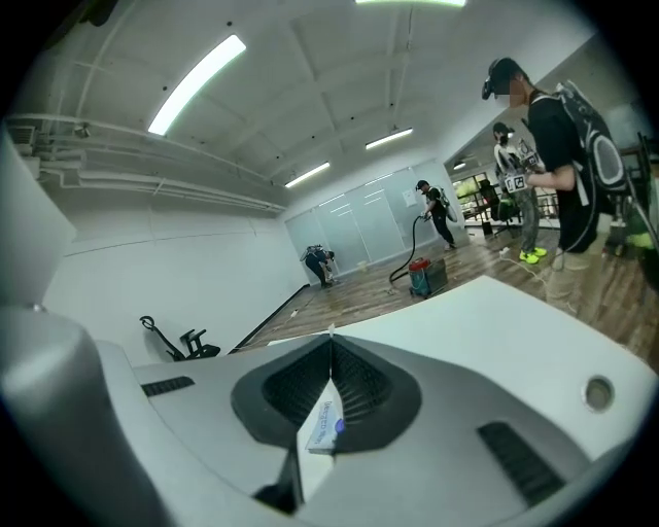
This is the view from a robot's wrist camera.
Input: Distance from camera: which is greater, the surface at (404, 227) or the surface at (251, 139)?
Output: The surface at (404, 227) is farther.
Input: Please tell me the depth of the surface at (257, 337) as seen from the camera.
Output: Roughly 2.41 m from the viewpoint.
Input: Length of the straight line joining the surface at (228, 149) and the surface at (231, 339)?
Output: Just about 3.52 m.
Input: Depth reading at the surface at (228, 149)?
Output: Around 2.33 m.
